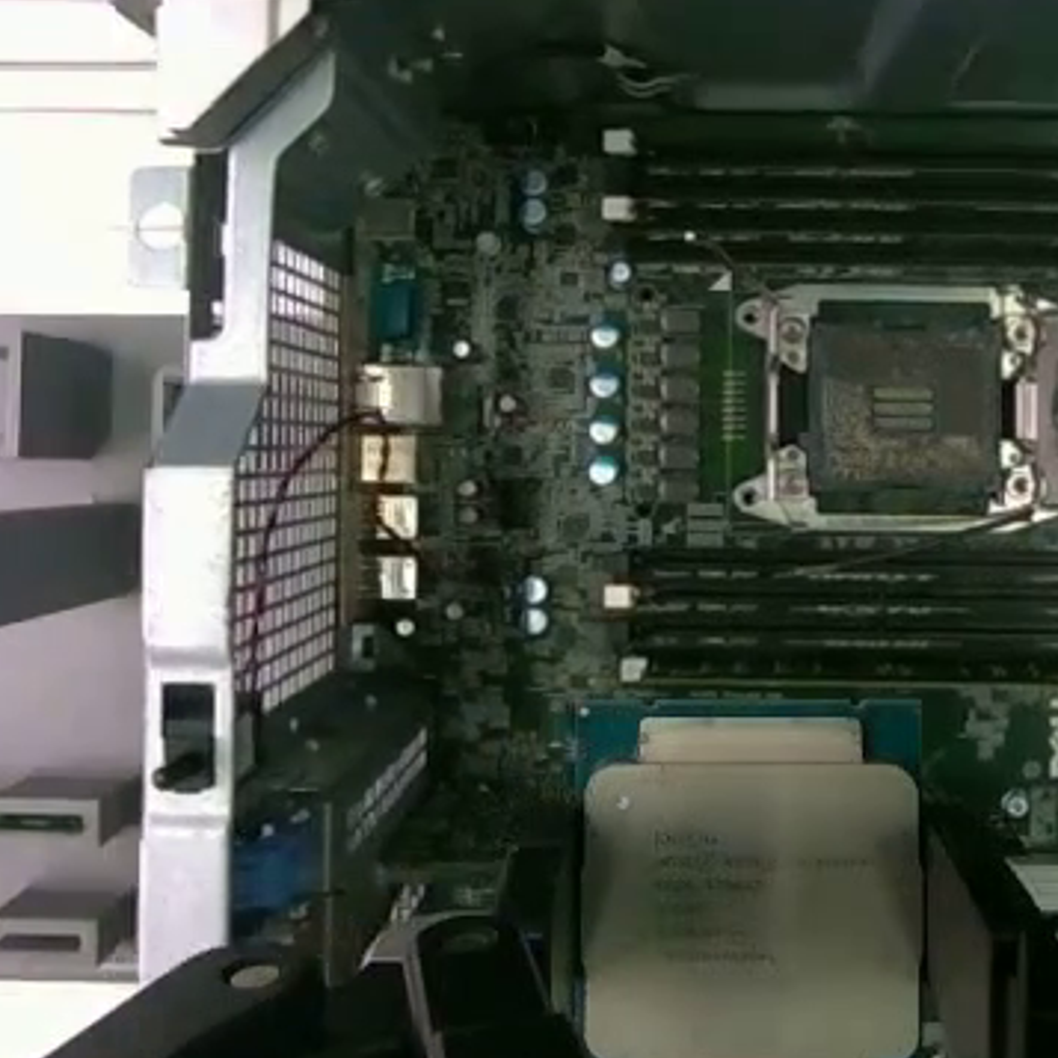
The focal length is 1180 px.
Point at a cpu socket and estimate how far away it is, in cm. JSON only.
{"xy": [911, 398], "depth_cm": 36.1}
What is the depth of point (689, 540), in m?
0.36
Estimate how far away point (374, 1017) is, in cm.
10.1
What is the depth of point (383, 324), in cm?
35.5
